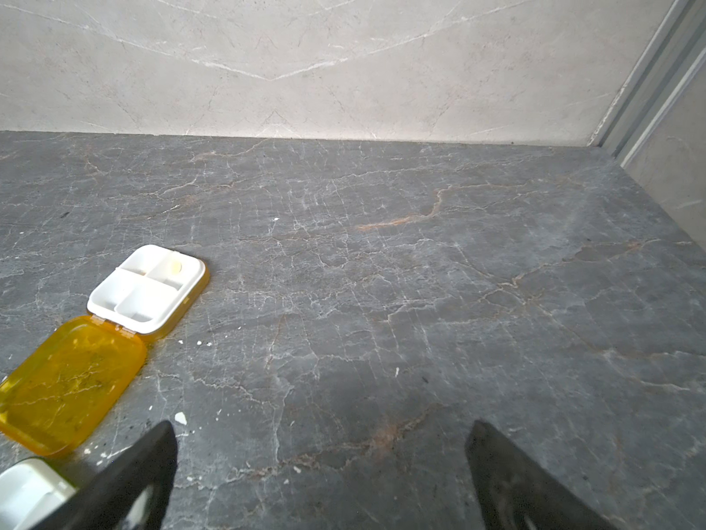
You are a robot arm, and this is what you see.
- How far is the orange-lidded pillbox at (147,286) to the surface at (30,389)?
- 3.3 inches.
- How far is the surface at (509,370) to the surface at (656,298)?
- 5.7 inches.
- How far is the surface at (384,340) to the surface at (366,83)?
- 12.0 inches.
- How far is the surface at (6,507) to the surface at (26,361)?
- 3.4 inches.
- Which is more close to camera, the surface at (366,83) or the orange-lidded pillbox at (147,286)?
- The orange-lidded pillbox at (147,286).
